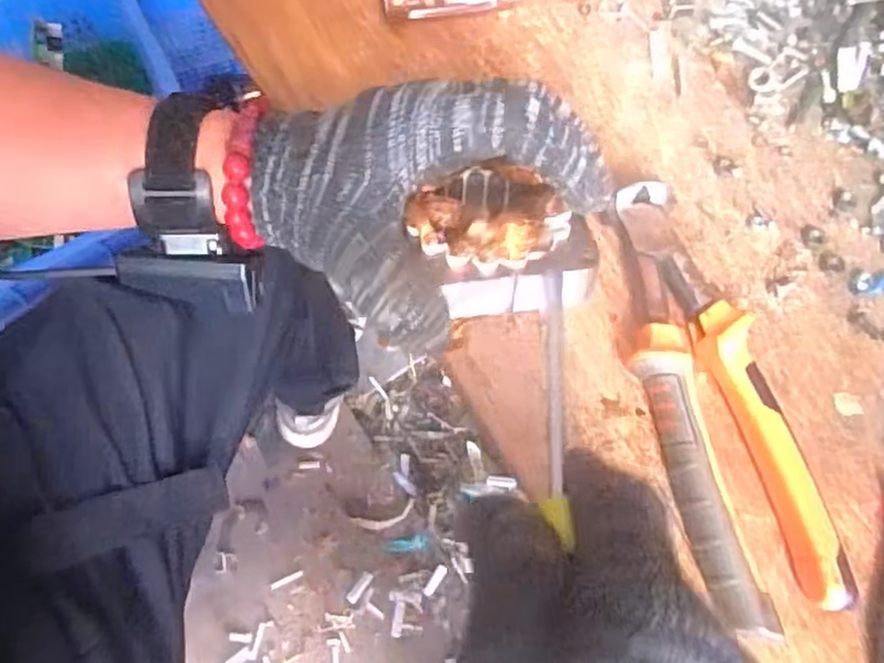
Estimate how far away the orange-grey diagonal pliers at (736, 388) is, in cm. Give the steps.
Edge pixels: (630, 183), (855, 605)
Actual span across the view: about 20.7 cm
Apparent span = sqrt((855 - 630)^2 + (605 - 183)^2) = 478 px
Focal length: about 710 px
Distance from the camera = focal length * actual span / apparent span = 710 * 20.7 / 478 = 30.7 cm
